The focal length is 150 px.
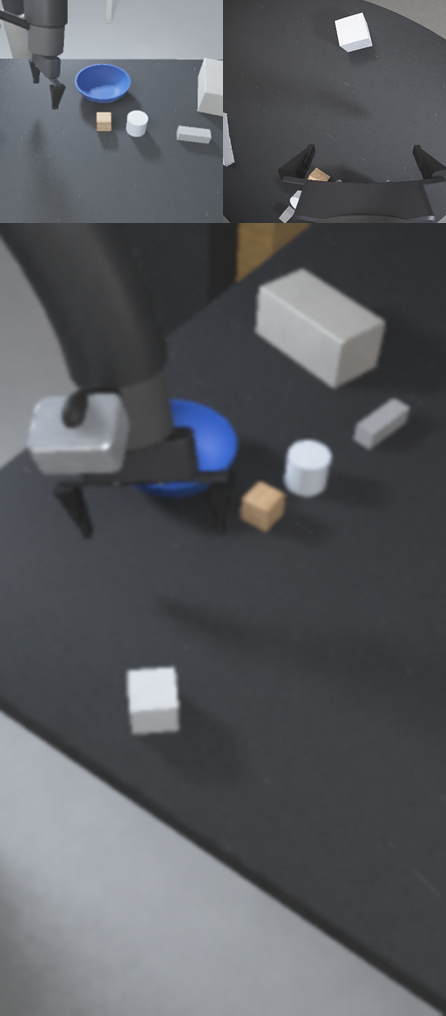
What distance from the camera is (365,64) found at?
0.183 m

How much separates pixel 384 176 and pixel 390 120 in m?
0.085

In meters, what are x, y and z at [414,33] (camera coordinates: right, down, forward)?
(0.097, -0.100, 0.153)

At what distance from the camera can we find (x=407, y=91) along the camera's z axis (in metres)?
0.169

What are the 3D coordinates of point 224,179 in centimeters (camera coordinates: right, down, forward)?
(-41.8, 23.9, 41.6)

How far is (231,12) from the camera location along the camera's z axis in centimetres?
27.9

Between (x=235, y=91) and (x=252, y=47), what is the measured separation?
0.341ft

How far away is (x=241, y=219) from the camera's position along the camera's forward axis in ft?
1.536

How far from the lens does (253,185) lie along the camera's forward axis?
0.331m

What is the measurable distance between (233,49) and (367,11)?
0.999 feet

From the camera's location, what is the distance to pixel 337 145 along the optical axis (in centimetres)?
21.6

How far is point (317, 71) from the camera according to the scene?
8.22 inches

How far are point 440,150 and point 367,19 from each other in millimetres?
206

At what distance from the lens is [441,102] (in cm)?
15.4

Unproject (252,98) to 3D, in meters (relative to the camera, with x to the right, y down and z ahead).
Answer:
(-0.164, -0.025, 0.269)

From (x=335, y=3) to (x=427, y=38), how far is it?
13.9 centimetres

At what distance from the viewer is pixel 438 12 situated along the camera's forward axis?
0.348 m
